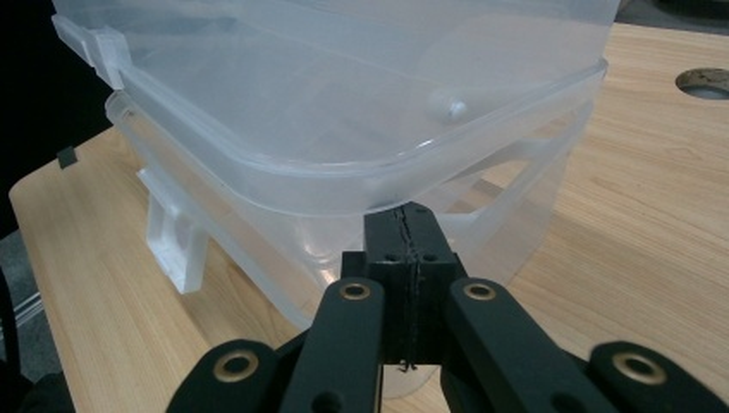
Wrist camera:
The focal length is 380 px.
Which is more close to camera, the spot at (688, 222) or the spot at (208, 226)?
[A] the spot at (208, 226)
[B] the spot at (688, 222)
Answer: A
For the spot at (638, 209) and the spot at (661, 83), which is farther from the camera?
[A] the spot at (661, 83)
[B] the spot at (638, 209)
Answer: A
What is the distance between the spot at (208, 226) and the spot at (661, 83), measured point to point?
[A] 0.205 meters
[B] 0.745 meters
[C] 0.391 meters
[D] 0.108 meters
Answer: C
Let me check the distance from the spot at (232, 277) to the spot at (287, 358).
[A] 0.414 meters
[B] 0.238 meters
[C] 0.137 meters
Answer: B
